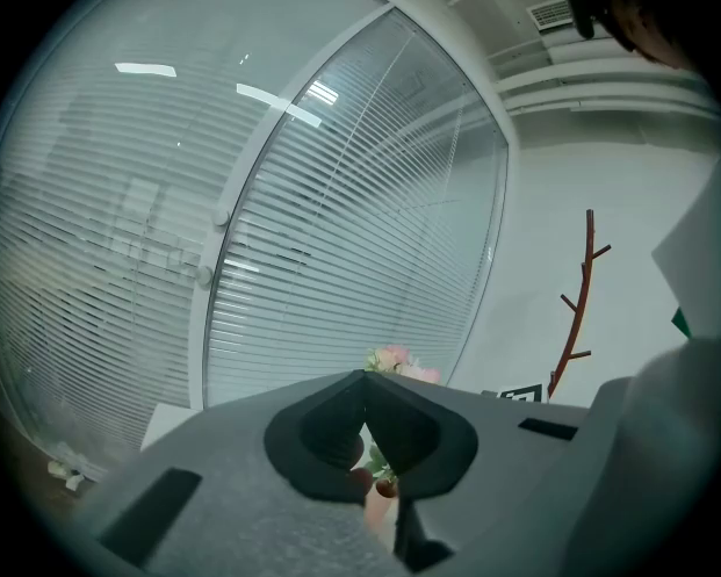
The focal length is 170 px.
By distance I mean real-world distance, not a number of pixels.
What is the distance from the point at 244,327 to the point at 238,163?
1.061 feet

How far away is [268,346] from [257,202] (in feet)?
1.004

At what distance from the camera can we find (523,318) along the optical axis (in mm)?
694

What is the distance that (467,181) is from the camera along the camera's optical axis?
24.63 inches

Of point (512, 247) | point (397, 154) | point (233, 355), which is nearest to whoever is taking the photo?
point (233, 355)

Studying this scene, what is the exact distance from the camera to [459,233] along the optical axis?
65.4cm

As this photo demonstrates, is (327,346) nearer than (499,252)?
Yes

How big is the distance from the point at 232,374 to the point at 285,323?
0.578ft

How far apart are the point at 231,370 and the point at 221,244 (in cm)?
27.6

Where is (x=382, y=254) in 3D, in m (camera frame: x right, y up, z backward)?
(0.060, 0.092, -0.469)

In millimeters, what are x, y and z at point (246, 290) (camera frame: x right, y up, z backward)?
(-228, -5, -317)

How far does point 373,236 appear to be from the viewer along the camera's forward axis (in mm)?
441

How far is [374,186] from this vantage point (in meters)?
0.410

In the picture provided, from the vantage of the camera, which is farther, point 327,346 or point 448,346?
point 448,346

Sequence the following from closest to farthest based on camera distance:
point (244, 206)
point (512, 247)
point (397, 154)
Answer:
point (244, 206) < point (397, 154) < point (512, 247)

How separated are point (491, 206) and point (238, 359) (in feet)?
4.234

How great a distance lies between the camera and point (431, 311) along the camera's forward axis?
0.648m

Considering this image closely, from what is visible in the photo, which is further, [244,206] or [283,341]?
[283,341]

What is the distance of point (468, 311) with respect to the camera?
33.57 inches

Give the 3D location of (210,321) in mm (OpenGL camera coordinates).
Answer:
(-298, -66, -285)

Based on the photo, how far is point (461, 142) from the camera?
562mm

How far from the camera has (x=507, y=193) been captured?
81.2 centimetres

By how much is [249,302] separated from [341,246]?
23.7cm
